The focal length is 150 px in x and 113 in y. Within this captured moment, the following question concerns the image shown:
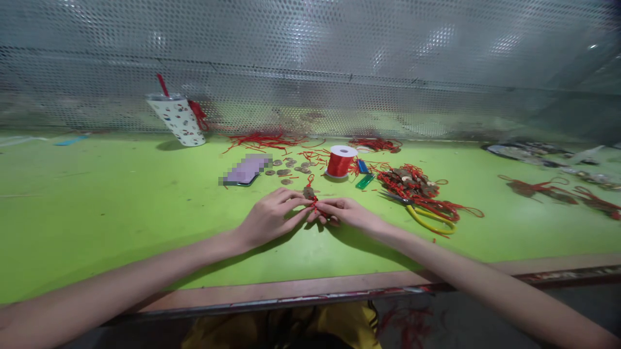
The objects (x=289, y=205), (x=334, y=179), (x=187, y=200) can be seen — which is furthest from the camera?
(x=334, y=179)

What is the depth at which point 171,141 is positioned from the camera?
20.72 inches

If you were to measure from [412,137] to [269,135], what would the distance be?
2.247 feet

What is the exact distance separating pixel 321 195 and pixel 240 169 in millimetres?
234

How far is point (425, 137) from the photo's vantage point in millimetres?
761

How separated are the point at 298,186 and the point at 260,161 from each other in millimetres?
160

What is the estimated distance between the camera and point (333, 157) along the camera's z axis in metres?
0.385

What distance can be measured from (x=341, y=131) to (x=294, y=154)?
37.6 centimetres

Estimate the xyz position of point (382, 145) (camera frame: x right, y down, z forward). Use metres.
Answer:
(0.279, -0.151, 0.610)

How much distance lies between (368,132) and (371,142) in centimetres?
19.1

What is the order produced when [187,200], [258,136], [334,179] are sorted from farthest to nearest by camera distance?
[258,136]
[334,179]
[187,200]

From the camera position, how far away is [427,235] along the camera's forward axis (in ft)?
0.930

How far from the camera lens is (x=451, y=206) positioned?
1.145 ft

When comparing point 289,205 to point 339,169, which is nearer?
point 289,205

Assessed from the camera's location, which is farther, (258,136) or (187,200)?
(258,136)

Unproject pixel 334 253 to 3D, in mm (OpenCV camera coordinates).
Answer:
(34, 166, 241)

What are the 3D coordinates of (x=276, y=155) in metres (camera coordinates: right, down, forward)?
(-0.118, -0.079, 0.498)

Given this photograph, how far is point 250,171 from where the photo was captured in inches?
15.94

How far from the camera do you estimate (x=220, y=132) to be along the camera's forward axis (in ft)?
1.913

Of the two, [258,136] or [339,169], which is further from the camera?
[258,136]

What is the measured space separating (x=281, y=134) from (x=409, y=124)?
0.773m

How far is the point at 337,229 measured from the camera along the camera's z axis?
26.9cm

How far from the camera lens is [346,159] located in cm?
38.4
